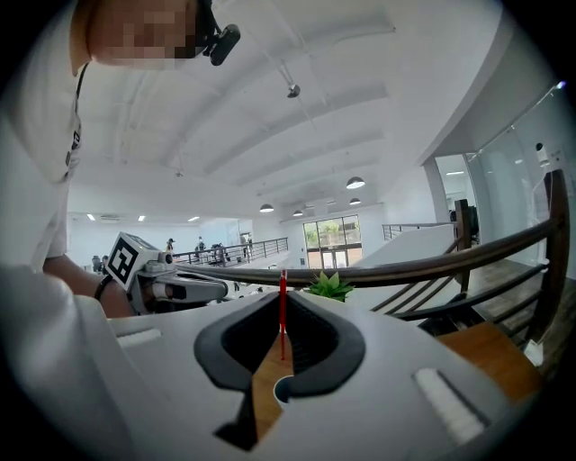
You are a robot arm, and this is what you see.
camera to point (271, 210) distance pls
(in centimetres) I'd estimate 514.8 centimetres.
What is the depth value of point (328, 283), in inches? Around 18.2 inches.
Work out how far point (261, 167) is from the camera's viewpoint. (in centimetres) That's 478.2 centimetres.
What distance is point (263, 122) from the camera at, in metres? About 2.785 metres.
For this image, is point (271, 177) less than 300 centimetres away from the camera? no
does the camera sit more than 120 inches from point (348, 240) yes
